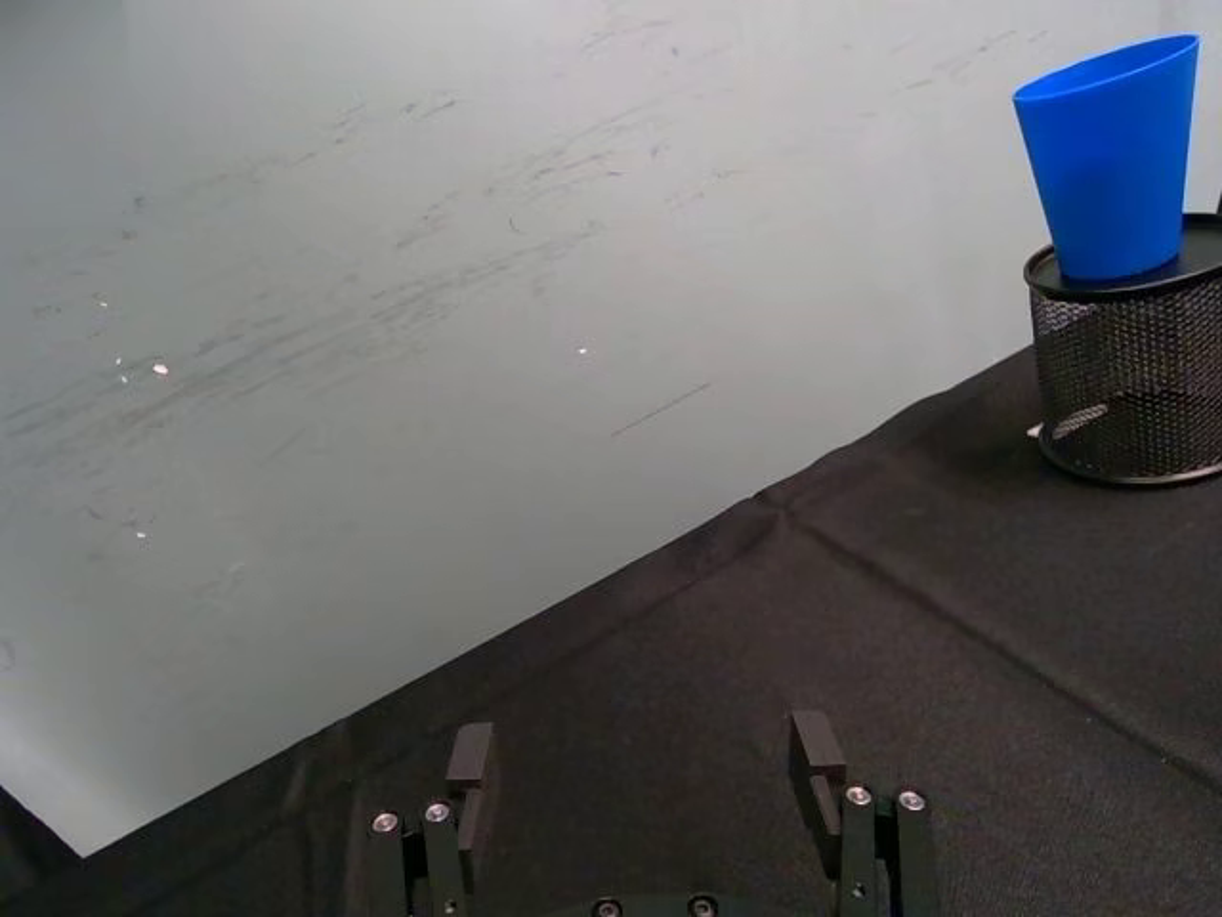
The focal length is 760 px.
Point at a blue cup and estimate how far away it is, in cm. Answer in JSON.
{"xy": [1112, 157], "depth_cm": 28.7}
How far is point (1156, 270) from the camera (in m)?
0.30
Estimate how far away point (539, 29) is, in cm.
60.5
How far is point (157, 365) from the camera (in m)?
0.58
